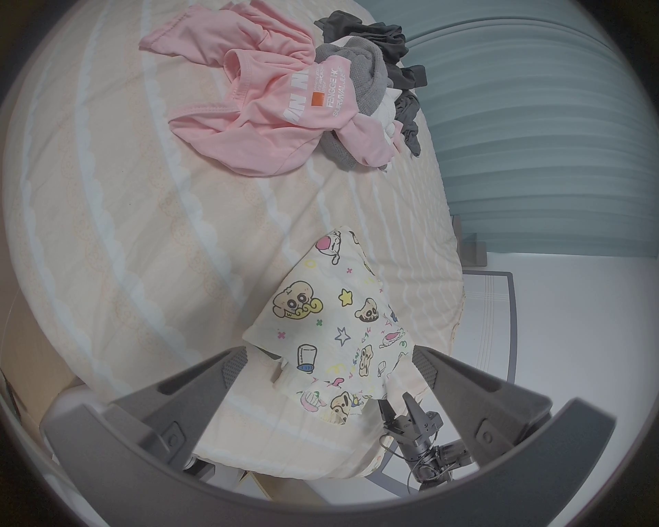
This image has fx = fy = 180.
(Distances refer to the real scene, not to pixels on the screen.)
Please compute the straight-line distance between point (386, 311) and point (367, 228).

147 mm.

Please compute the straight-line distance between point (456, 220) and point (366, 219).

1448 mm.

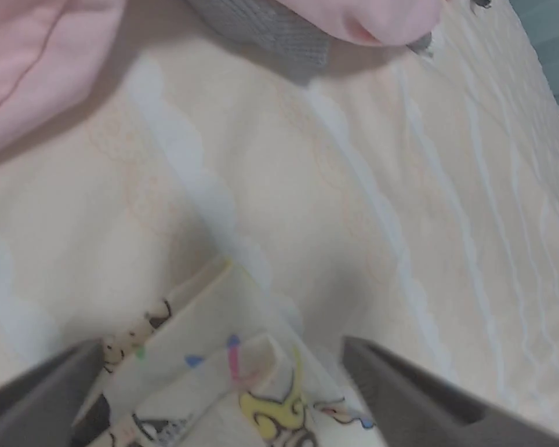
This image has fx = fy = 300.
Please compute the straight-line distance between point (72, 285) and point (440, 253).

202 mm.

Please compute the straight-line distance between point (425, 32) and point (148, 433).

220 mm.

